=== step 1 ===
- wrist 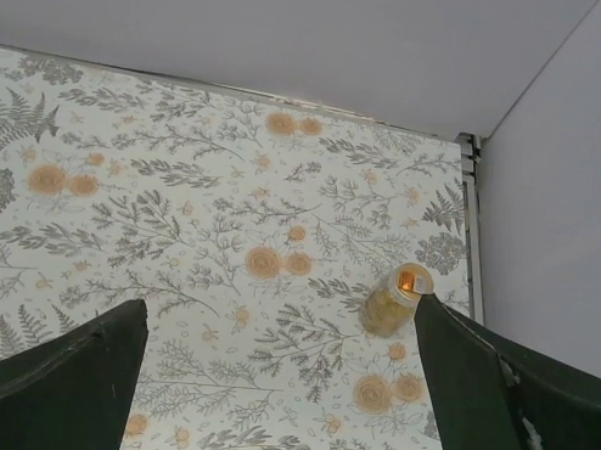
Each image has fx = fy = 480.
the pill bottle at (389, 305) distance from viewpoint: 0.468 m
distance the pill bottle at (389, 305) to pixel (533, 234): 0.196 m
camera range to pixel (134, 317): 0.133 m
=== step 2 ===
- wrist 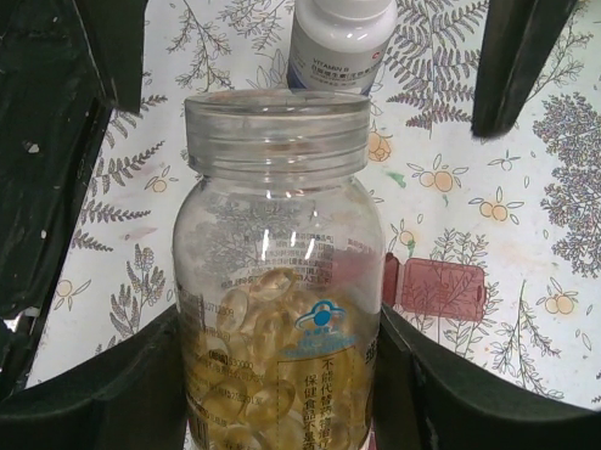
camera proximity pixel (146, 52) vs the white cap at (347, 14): The white cap at (347, 14)
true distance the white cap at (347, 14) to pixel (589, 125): 0.185 m
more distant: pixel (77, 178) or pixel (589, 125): Pixel (589, 125)
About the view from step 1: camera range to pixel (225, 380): 0.462 m
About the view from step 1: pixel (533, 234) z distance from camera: 0.535 m
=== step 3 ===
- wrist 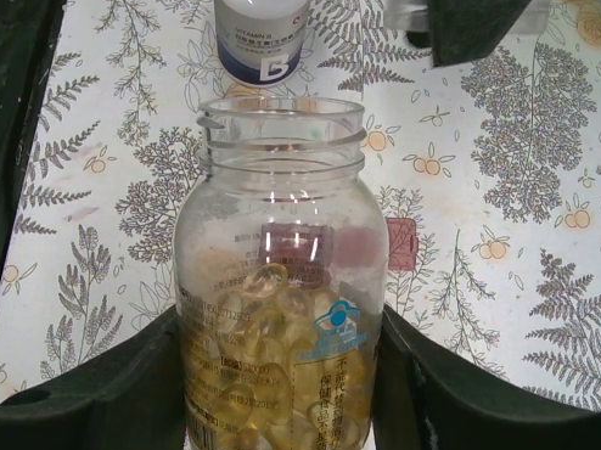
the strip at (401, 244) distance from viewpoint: 0.241 m
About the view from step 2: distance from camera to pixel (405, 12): 0.319 m
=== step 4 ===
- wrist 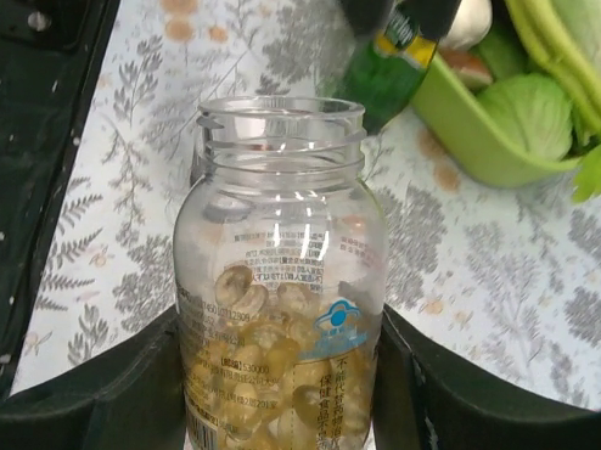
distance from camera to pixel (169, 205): 0.398 m
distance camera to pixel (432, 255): 0.446 m
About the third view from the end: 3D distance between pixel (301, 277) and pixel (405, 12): 0.277 m
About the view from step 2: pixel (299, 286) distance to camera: 0.096 m
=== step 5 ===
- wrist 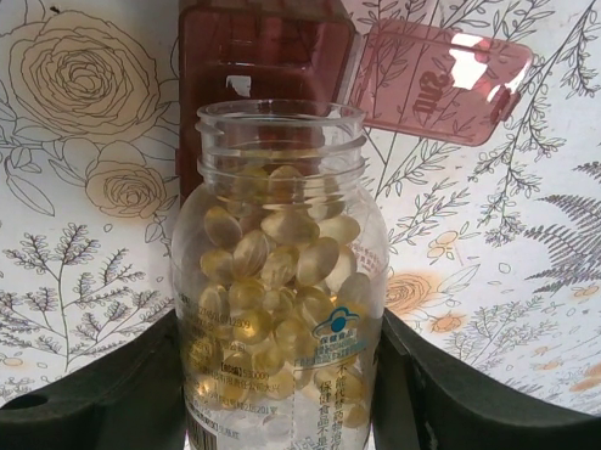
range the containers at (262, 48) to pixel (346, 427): 0.090 m
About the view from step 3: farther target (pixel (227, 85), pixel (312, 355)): Pixel (227, 85)
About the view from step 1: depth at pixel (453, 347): 0.118 m
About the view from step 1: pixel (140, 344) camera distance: 0.140 m
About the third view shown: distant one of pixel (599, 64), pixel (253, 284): Pixel (599, 64)
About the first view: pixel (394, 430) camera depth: 0.469 m
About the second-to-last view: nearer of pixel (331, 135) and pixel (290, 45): Pixel (331, 135)
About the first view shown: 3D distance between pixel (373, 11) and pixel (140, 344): 0.516 m
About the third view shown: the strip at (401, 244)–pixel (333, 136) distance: 0.160 m
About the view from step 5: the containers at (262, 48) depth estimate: 0.107 m
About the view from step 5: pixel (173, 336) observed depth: 0.111 m
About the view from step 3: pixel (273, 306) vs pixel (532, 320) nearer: Pixel (273, 306)
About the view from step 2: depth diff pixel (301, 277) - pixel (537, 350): -0.156 m
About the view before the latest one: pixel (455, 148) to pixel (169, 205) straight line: 0.286 m
